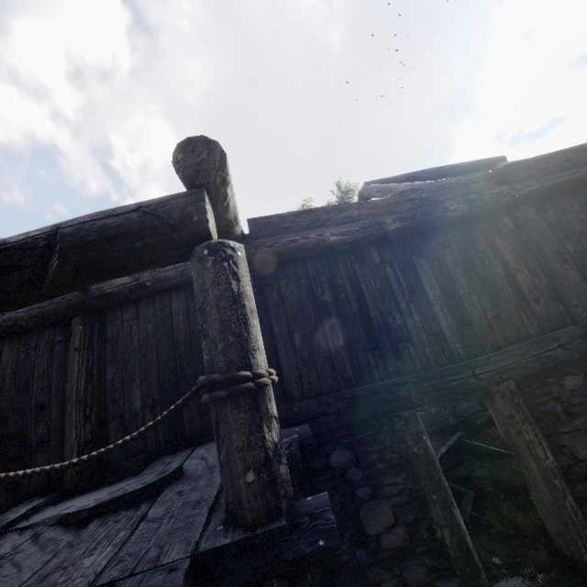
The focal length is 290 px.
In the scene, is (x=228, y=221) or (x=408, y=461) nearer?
(x=228, y=221)

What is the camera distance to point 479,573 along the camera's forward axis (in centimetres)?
337

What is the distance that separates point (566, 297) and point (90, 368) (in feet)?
22.6

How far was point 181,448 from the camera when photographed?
12.1 ft

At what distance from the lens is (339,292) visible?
175 inches

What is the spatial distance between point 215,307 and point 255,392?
61 centimetres

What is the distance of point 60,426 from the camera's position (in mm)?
3791

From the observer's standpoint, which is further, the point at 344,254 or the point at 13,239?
the point at 344,254

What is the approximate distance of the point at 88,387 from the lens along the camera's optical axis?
380 cm

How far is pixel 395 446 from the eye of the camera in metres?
3.79

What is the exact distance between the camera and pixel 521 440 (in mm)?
3855

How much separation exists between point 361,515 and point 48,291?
156 inches

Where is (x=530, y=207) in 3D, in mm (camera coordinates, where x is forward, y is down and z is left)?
(4848, -1416, -3916)

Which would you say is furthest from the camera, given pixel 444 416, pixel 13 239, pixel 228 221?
pixel 444 416

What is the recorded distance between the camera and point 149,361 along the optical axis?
401cm

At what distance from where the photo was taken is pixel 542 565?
12.2ft

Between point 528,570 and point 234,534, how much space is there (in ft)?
14.7

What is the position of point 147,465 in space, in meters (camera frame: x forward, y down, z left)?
(3.64, 2.13, 1.82)

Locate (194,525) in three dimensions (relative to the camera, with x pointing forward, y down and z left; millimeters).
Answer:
(1801, 1421, 605)

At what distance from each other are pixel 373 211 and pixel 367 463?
3.73 m

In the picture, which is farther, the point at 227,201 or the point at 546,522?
the point at 546,522

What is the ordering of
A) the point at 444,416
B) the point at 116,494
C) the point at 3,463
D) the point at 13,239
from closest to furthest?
the point at 13,239
the point at 116,494
the point at 3,463
the point at 444,416

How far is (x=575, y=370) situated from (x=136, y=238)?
5666 mm
